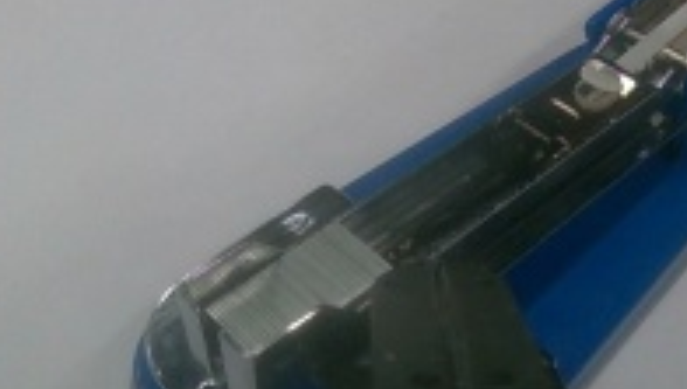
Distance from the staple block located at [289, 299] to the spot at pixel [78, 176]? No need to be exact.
Best guess: 92 millimetres.
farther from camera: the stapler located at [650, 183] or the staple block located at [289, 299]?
The stapler is deeper.
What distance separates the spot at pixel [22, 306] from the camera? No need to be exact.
Roughly 139 millimetres.
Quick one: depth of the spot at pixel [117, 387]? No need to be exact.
127 millimetres.
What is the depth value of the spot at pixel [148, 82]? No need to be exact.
Its depth is about 184 millimetres.
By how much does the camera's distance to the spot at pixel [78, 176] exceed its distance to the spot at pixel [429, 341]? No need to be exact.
83 millimetres farther.
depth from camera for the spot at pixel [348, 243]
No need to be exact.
92 millimetres.
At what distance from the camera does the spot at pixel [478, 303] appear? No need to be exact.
That's 86 millimetres.
